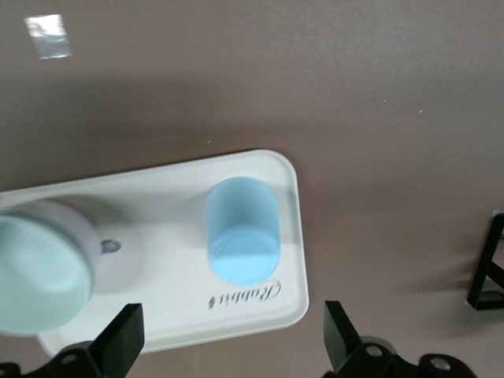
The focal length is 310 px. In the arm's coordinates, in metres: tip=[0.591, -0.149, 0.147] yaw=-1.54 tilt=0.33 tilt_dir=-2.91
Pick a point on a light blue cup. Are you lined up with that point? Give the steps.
Light blue cup: pixel (242, 212)
Spot straight below the gripper: (234, 244)
Error right in the image ≈ 0.007 m
Error up in the image ≈ 0.013 m
Image right, in the arm's axes = (cos(yaw), sin(yaw)) = (cos(-1.54), sin(-1.54)) = (0.031, -1.000)
Image up, in the arm's axes = (-sin(yaw), cos(yaw)) = (1.000, 0.031)
Move = error right · image right + error up · image up = 0.007 · (0.031, -1.000) + 0.013 · (1.000, 0.031) = (0.013, -0.007) m
Goal = tip + move = (0.591, -0.149) + (0.013, -0.007) = (0.604, -0.156) m
Distance to move = √(0.013² + (-0.007)²) = 0.015 m
Lined up (within 0.02 m)? 0.015 < 0.02, so yes
